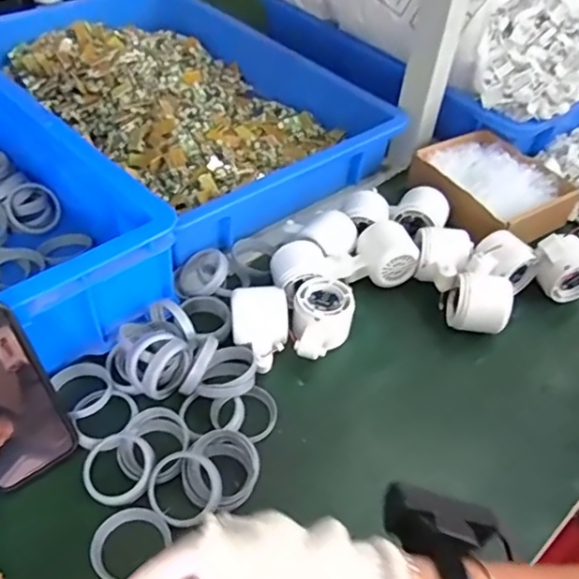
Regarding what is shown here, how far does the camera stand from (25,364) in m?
0.422

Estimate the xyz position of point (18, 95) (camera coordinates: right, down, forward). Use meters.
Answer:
(-0.305, -0.212, 0.653)

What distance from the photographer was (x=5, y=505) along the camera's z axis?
0.424 metres

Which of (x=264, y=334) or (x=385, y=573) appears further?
(x=264, y=334)

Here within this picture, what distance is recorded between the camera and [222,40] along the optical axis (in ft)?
3.292

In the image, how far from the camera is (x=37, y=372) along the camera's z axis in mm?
429

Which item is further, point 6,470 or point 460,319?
point 460,319

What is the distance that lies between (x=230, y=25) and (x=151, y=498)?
81.1cm

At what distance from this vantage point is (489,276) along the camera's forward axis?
22.85 inches

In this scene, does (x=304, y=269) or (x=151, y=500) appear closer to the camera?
(x=151, y=500)

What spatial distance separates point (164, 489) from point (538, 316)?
1.405ft

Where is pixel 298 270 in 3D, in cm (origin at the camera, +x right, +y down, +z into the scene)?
(0.9, -1.6, 57.8)

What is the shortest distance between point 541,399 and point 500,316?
9.0 cm

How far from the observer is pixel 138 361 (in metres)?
0.491

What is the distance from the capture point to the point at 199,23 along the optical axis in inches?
39.91

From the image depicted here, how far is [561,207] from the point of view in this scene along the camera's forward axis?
68.1 cm

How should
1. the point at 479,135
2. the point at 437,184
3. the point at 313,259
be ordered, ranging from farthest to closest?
the point at 479,135 → the point at 437,184 → the point at 313,259

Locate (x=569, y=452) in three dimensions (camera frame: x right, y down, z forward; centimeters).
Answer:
(25.4, 15.0, 49.8)

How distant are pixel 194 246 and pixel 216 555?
0.413 meters

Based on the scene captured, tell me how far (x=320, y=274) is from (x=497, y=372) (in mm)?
204

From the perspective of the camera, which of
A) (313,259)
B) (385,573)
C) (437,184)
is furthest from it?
(437,184)

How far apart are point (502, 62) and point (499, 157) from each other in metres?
0.126

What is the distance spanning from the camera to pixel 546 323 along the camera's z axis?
60.2 cm
